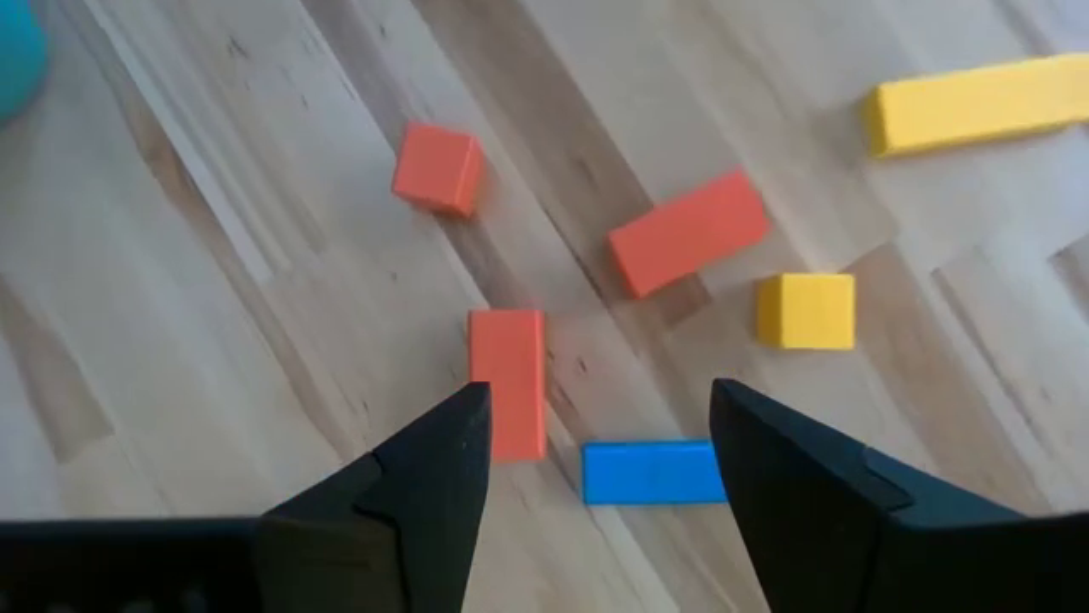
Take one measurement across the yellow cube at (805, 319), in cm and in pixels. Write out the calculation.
Physical span ≈ 3.1 cm
Edge pixels: (805, 273), (805, 349)
Span in pixels = 349 − 273 = 76 px
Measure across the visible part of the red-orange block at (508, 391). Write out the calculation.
Physical span ≈ 6.1 cm
Edge pixels: (506, 311), (511, 462)
Span in pixels = √((511 − 506)² + (462 − 311)²) = 151 px
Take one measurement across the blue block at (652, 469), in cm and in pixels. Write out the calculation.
Physical span ≈ 2.7 cm
Edge pixels: (652, 442), (654, 505)
Span in pixels = √((654 − 652)² + (505 − 442)²) = 63 px
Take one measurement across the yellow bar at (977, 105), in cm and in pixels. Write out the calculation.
Physical span ≈ 3.2 cm
Edge pixels: (972, 69), (983, 142)
Span in pixels = √((983 − 972)² + (142 − 69)²) = 74 px
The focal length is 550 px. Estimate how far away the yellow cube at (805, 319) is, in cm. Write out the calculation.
Depth = focal length × physical span / span in pixels = 550 × 3.1 / 76 = 22.4 cm
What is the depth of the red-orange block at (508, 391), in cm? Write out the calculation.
Depth = focal length × physical span / span in pixels = 550 × 6.1 / 151 = 22.2 cm
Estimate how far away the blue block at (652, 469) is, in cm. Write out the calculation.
Depth = focal length × physical span / span in pixels = 550 × 2.7 / 63 = 23.6 cm
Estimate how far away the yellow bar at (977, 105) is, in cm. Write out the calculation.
Depth = focal length × physical span / span in pixels = 550 × 3.2 / 74 = 23.8 cm
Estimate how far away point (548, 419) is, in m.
0.253
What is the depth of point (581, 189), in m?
0.254
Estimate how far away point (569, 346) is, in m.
0.253
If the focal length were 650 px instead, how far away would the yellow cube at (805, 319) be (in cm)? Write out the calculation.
Depth = focal length × physical span / span in pixels = 650 × 3.1 / 76 = 26.5 cm
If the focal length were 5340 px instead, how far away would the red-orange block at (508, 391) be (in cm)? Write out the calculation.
Depth = focal length × physical span / span in pixels = 5340 × 6.1 / 151 = 215.7 cm
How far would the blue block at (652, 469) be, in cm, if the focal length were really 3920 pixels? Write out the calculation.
Depth = focal length × physical span / span in pixels = 3920 × 2.7 / 63 = 168.0 cm
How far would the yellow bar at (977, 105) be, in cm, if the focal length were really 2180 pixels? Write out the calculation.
Depth = focal length × physical span / span in pixels = 2180 × 3.2 / 74 = 94.3 cm
